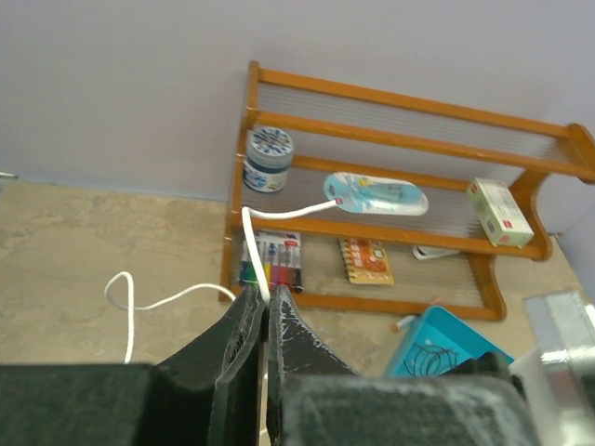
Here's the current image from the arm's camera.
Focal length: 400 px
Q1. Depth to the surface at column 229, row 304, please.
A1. approx. 62.0 centimetres

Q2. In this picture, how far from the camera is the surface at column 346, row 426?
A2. approx. 3.0 centimetres

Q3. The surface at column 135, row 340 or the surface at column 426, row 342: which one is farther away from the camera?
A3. the surface at column 426, row 342

